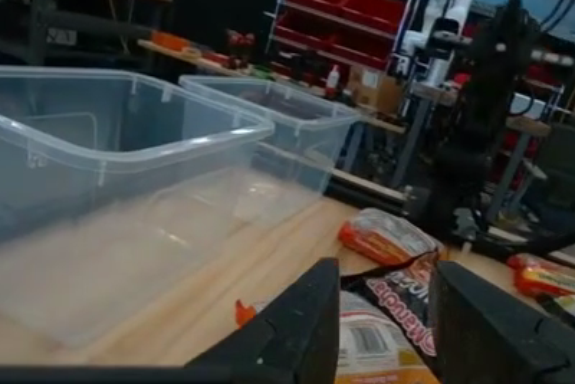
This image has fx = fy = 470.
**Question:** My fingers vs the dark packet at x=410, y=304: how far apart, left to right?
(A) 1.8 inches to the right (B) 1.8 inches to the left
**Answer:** (A)

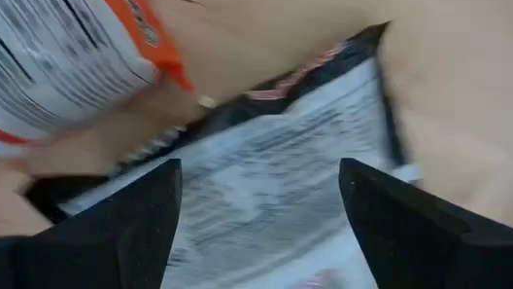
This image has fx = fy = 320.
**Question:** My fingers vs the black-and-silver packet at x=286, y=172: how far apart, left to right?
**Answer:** 0.5 inches to the right

